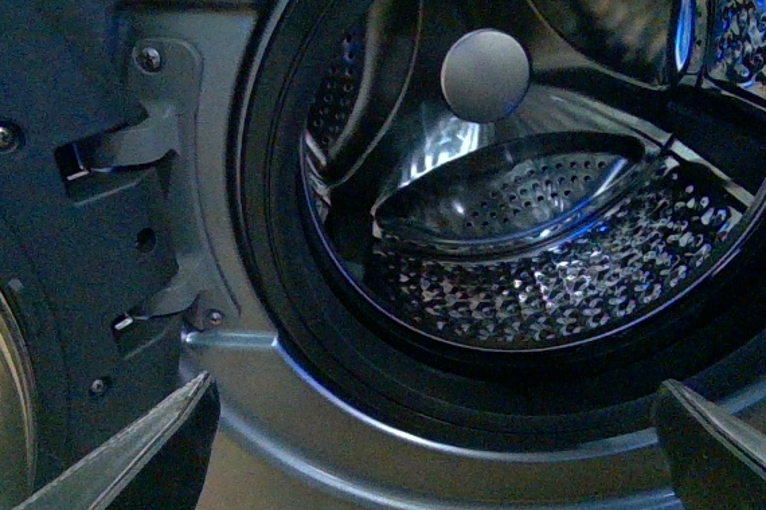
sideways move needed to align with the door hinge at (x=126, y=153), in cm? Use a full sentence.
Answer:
Laterally, the door hinge at (x=126, y=153) lies away from the gripper tips by 12cm left.
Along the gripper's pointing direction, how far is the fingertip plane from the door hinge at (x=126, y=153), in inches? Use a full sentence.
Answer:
The fingertips would come level with the door hinge at (x=126, y=153) after a forward move of 6in.
